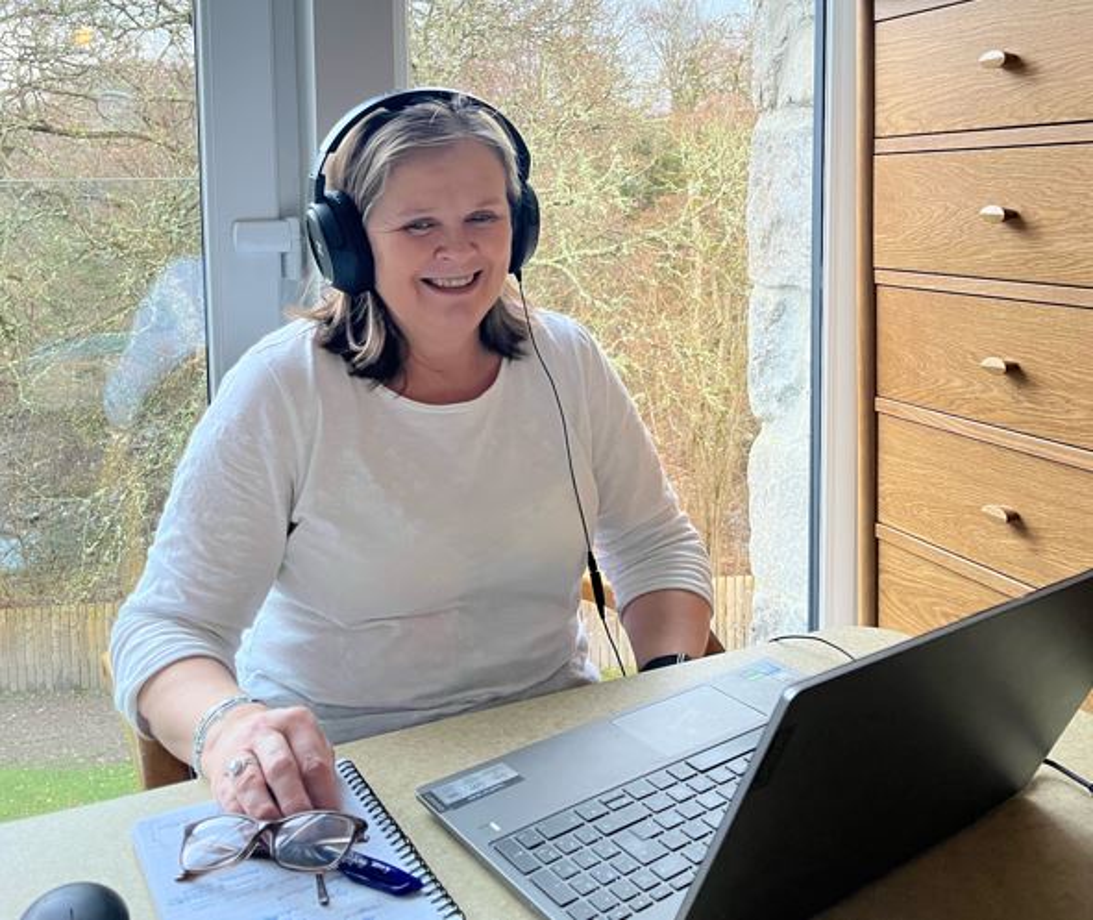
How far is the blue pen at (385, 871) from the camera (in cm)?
80.2
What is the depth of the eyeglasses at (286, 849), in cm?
83.2
